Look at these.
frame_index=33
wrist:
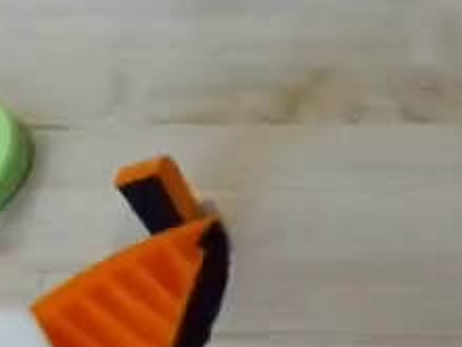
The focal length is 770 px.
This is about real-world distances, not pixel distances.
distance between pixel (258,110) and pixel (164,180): 12.1 cm
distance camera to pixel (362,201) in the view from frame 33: 41.6 cm
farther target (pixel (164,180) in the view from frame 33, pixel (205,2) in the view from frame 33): pixel (205,2) in the view from frame 33
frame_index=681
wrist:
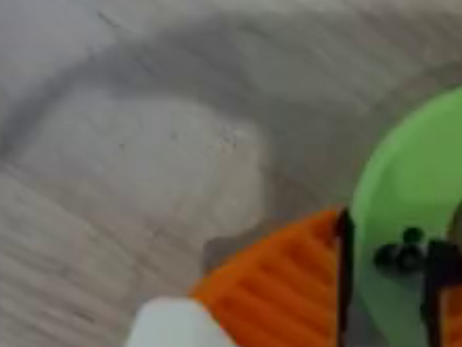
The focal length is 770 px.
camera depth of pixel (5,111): 22.5 cm
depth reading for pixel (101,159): 22.4 cm
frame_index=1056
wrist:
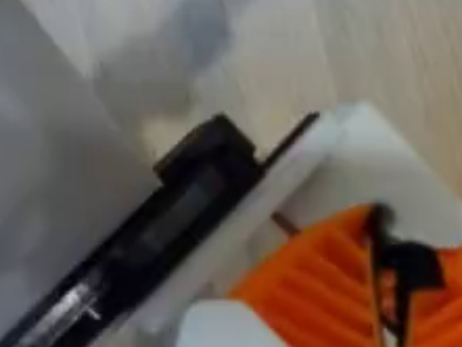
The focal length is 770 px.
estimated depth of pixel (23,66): 13.6 cm
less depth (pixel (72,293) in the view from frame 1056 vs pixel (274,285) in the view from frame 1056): pixel (274,285) in the view from frame 1056
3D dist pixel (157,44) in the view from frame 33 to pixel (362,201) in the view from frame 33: 18.2 cm
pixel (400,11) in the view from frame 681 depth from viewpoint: 21.6 cm
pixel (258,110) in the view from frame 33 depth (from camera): 46.7 cm
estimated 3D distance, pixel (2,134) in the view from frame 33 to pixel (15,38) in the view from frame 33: 9.9 cm
